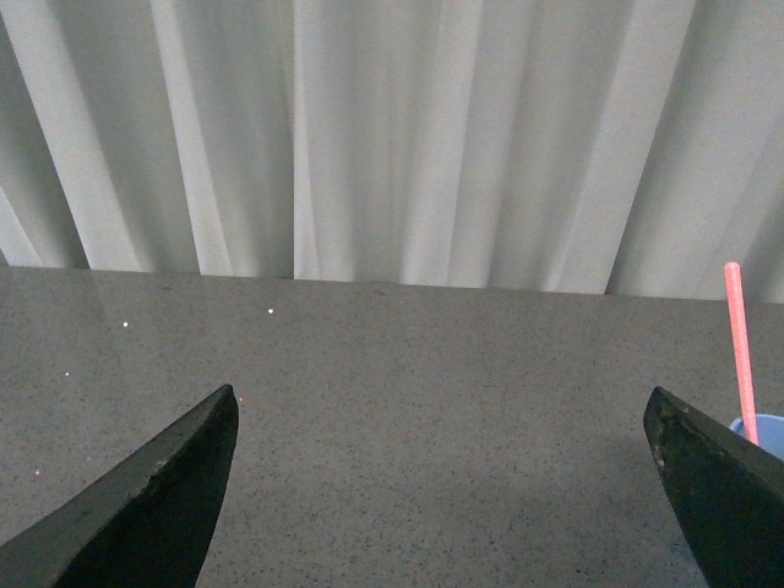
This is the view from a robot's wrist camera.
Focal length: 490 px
Query: How far above or below the gripper's pointing line is the cup at (768,423) in the wrist camera image in inches? Count up as positive.
Result: -6.9
Query: Would the hand remain short of the cup at (768,423) following a 20 in forward move along its axis? (Y/N)
Result: N
Query: What's the sideways correction so the jaws line up with the cup at (768,423) in inches? Positive means right.
Result: +10.1
